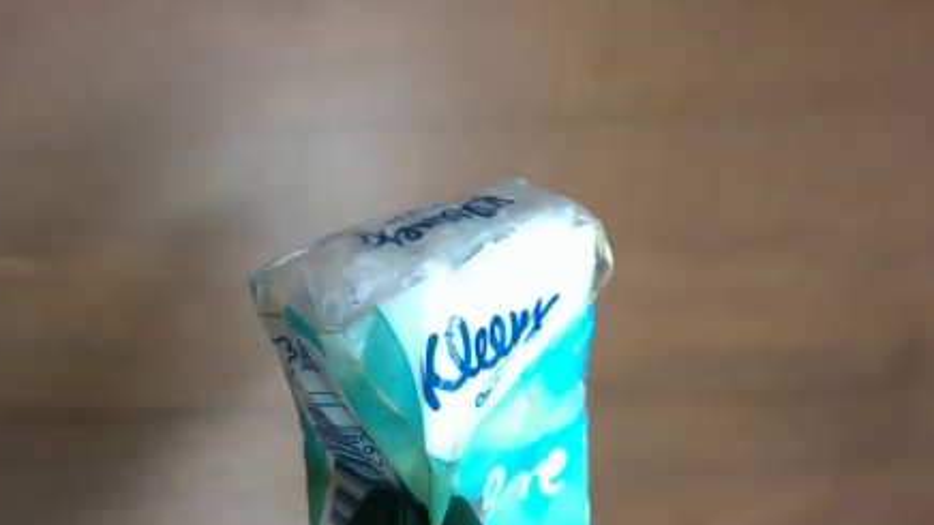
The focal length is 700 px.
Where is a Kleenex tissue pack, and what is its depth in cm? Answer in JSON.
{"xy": [427, 313], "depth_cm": 8.9}
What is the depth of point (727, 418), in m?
0.432
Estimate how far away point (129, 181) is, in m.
0.316
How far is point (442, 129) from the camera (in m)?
0.362
